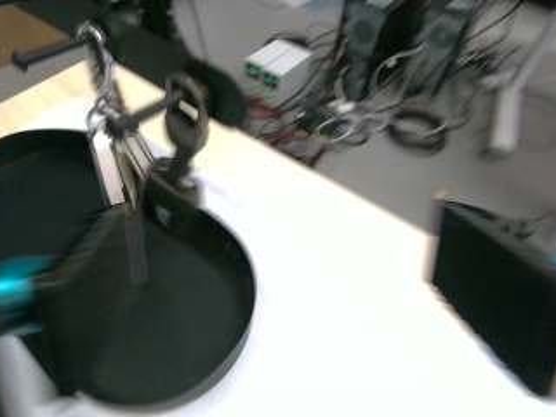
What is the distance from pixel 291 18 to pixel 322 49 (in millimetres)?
332

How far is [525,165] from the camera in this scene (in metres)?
1.347

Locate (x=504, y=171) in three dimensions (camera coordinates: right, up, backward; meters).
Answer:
(0.747, 0.123, -1.322)

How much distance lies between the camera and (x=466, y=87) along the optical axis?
5.276ft

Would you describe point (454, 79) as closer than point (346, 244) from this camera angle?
No

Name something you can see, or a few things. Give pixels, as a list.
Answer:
- keys (122, 164)

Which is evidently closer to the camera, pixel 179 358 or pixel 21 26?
pixel 179 358

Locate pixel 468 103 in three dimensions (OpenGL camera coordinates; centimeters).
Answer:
(73.6, 40.9, -154.0)

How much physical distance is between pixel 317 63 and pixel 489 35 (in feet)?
2.947

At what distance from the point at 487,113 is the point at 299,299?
150.4 cm

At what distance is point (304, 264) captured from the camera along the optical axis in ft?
1.025

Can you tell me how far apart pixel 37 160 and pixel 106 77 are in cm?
23.4

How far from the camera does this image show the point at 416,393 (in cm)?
25.9

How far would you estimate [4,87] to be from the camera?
132.9cm

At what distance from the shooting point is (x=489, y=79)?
1615 mm

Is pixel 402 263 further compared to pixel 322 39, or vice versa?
pixel 322 39

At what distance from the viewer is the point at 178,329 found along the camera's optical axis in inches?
10.47

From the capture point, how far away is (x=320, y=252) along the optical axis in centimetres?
32.1
